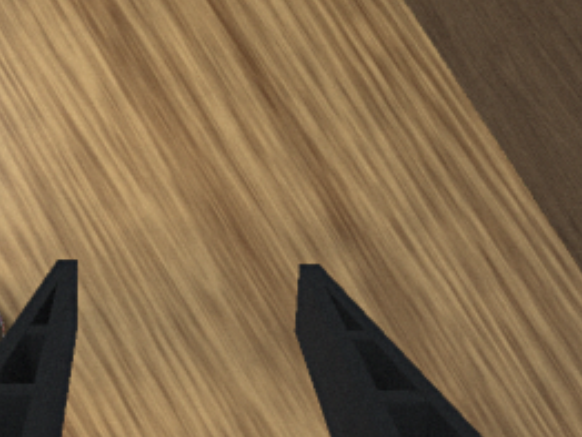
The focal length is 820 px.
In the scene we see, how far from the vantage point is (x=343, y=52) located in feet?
1.924

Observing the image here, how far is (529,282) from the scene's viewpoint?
0.617 meters

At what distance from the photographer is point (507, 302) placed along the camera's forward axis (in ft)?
2.002

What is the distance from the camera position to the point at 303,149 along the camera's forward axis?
571mm

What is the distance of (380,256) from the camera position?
58.3 centimetres

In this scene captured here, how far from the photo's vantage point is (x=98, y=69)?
52.8cm
